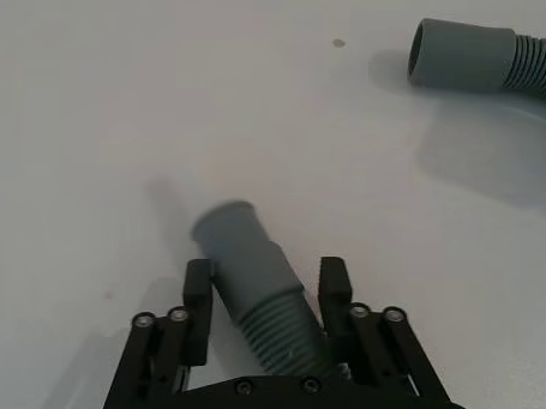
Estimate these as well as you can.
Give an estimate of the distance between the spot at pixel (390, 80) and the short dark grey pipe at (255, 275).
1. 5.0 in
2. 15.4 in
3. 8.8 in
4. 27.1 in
1. 5.0 in

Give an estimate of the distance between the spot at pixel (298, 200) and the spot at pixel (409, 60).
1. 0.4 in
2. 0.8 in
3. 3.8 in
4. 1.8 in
3. 3.8 in

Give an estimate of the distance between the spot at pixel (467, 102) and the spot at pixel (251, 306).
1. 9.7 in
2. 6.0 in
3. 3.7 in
2. 6.0 in

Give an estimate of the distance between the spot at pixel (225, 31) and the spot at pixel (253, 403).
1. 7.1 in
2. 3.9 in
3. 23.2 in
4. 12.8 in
1. 7.1 in

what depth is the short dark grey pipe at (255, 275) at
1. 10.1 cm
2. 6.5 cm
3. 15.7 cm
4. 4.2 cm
3. 15.7 cm

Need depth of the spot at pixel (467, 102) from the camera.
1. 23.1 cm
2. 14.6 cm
1. 23.1 cm

